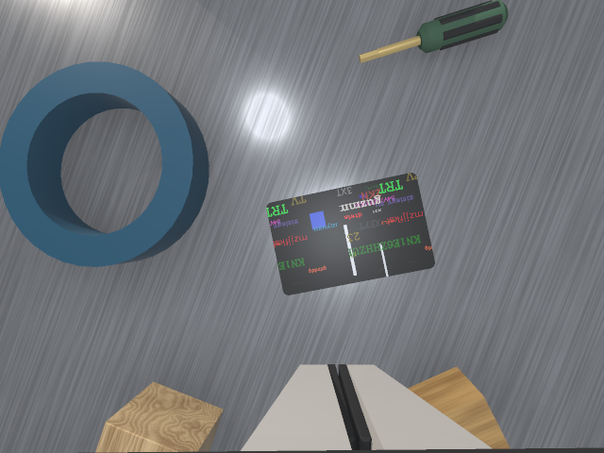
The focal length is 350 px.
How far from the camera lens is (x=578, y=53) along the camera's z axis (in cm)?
19.0

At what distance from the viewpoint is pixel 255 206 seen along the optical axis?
204mm

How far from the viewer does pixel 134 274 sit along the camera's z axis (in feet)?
0.687

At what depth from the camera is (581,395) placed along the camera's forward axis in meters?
0.187

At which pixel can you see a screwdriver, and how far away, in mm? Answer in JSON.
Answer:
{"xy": [450, 30], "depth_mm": 181}

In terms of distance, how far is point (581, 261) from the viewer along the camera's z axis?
0.617 feet

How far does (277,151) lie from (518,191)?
13.4 centimetres

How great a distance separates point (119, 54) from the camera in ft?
0.696

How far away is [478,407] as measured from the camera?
0.158 metres

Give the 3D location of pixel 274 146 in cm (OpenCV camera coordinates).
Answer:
(-1.6, -4.6, 20.3)

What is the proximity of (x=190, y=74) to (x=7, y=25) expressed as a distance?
0.401ft

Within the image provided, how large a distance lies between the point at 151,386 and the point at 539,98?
268 millimetres

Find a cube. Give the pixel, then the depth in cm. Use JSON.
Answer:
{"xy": [461, 405], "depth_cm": 15.9}

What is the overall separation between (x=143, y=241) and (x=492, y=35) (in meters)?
0.218

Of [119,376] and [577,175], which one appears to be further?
[119,376]

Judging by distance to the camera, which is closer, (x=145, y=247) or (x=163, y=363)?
(x=145, y=247)

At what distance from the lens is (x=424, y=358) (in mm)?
194

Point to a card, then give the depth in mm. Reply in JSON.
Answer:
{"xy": [350, 234], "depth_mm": 198}

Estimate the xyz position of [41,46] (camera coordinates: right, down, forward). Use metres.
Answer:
(-0.160, -0.110, 0.216)
